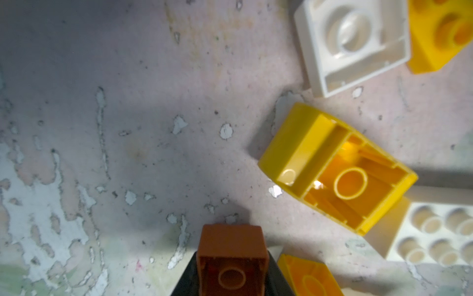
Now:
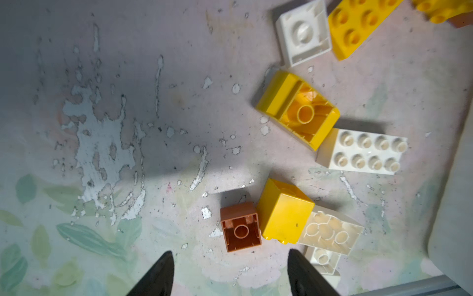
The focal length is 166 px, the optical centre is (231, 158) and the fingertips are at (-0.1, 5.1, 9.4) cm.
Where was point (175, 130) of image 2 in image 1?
[137, 195]
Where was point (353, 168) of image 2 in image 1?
[432, 261]
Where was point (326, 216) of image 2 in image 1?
out of view
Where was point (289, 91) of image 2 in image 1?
[320, 145]
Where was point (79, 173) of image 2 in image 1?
[17, 249]
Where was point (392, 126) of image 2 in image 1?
out of view
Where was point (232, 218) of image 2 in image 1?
out of view
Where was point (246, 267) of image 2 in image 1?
out of view
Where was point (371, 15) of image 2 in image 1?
out of view
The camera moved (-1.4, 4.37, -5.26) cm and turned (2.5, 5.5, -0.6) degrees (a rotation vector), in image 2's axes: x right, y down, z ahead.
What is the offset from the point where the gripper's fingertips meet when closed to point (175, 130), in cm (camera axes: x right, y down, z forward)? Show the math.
Match in image 1: (137, 195)
Lens distortion: small
With the camera's turn undone = (137, 195) rotated by (-2.5, -5.5, 0.6) degrees = (113, 204)
Shift in y = 204 − 130 = 74 px
Pixels from centre = 204 − 158 = 46 px
Depth = (focal length × move down − pixels from centre × move ahead) / shift = (166 × 4.37 − 46 × (-5.26)) / 74 = (725.42 − (-241.96)) / 74 = 967.38 / 74 = 13.1 cm
Right of the camera = (x − centre x) × depth / focal length = (175 − 231) × 13.1 / 166 = -4.4 cm
Down from the camera = (y − centre y) × depth / focal length = (130 − 158) × 13.1 / 166 = -2.2 cm
Offset = (right, down, depth) − fingertips = (-4.4, -2.2, 13.1) − (-0.1, 5.1, 9.4) = (-4.3, -7.3, 3.7) cm
Between the fingers? no
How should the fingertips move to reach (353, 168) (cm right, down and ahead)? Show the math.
Match in image 1: (432, 261)
Lens distortion: small
With the camera's turn undone = (432, 261) rotated by (-2.5, -5.5, 0.6) degrees = (400, 262)
Shift in y = 262 − 168 = 94 px
Pixels from centre = 262 − 158 = 104 px
Depth = (focal length × move down − pixels from centre × move ahead) / shift = (166 × 4.37 − 104 × (-5.26)) / 94 = (725.42 − (-547.04)) / 94 = 1272.46 / 94 = 13.5 cm
Right of the camera = (x − centre x) × depth / focal length = (353 − 231) × 13.5 / 166 = 9.9 cm
Down from the camera = (y − centre y) × depth / focal length = (168 − 158) × 13.5 / 166 = 0.8 cm
Offset = (right, down, depth) − fingertips = (9.9, 0.8, 13.5) − (-0.1, 5.1, 9.4) = (10.0, -4.3, 4.1) cm
Between the fingers? no
